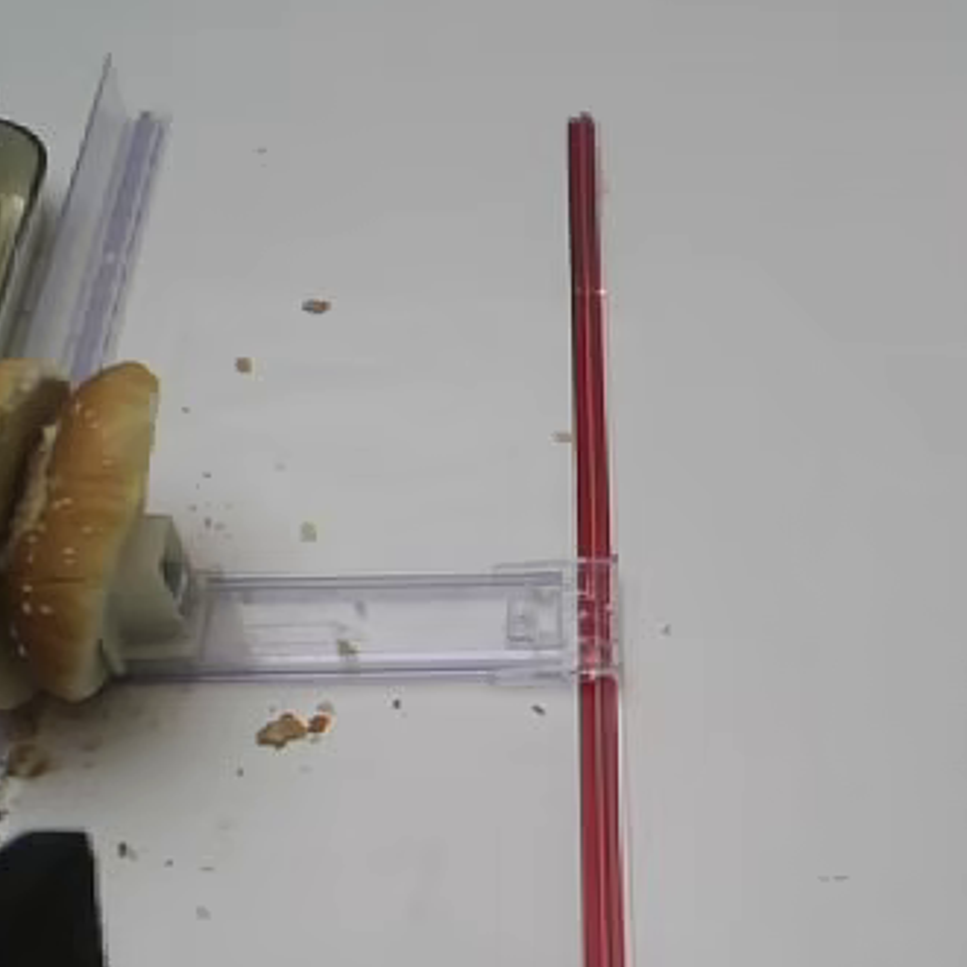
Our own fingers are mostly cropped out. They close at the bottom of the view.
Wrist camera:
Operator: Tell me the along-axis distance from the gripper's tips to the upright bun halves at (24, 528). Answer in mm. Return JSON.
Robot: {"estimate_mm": 219}
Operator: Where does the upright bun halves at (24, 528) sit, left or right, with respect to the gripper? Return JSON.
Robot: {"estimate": "left"}
